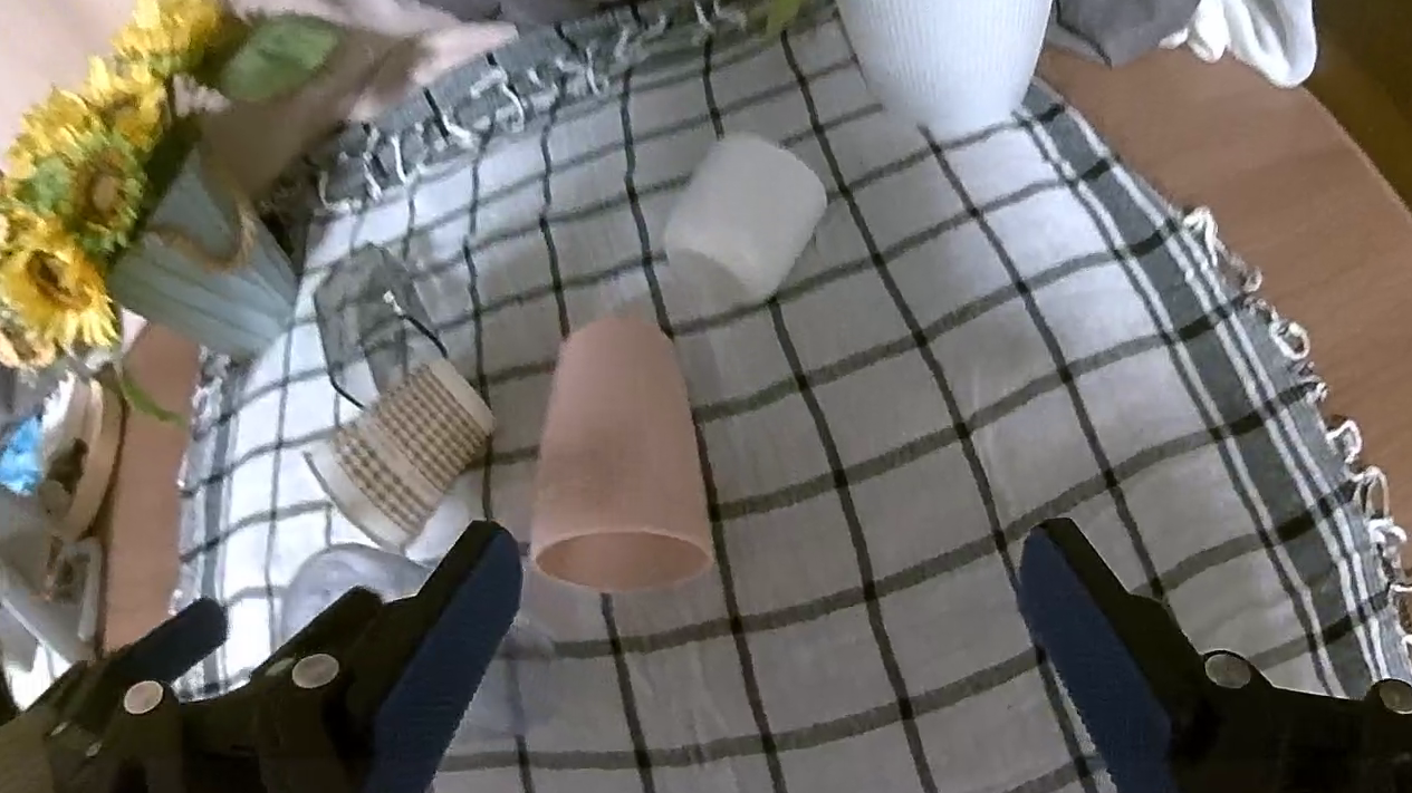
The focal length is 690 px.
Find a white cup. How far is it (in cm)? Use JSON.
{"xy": [749, 209], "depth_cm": 31.8}
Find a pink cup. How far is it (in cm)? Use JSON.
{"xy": [620, 520], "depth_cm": 23.8}
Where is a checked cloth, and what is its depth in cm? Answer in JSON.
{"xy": [799, 782], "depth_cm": 23.5}
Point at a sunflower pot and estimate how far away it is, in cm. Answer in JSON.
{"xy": [203, 269], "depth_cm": 35.8}
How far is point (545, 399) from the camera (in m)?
0.36
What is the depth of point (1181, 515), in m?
0.25
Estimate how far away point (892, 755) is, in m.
0.23
